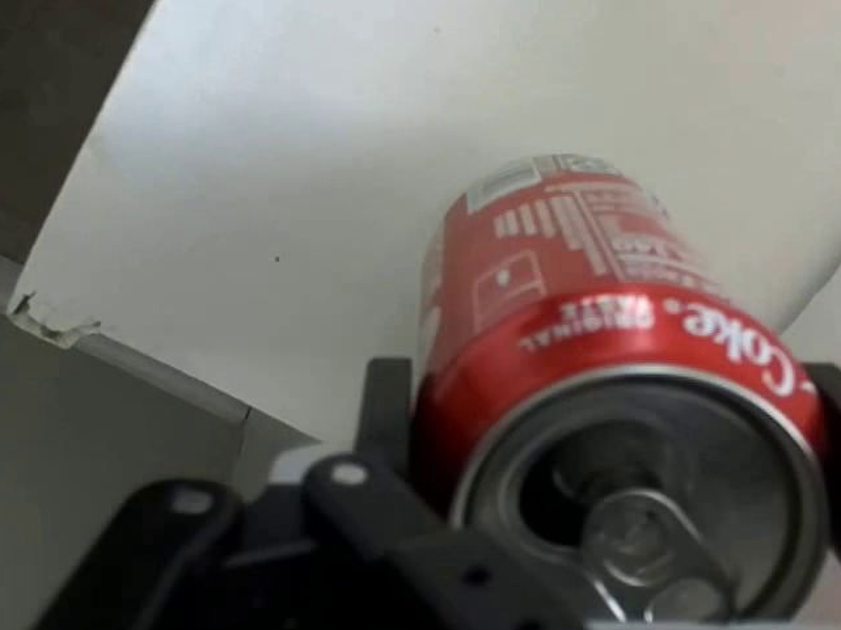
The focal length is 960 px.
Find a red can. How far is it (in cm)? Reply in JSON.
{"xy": [621, 410], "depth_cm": 12.9}
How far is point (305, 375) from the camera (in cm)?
26.9
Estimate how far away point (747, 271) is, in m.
0.263
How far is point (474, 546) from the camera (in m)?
0.099
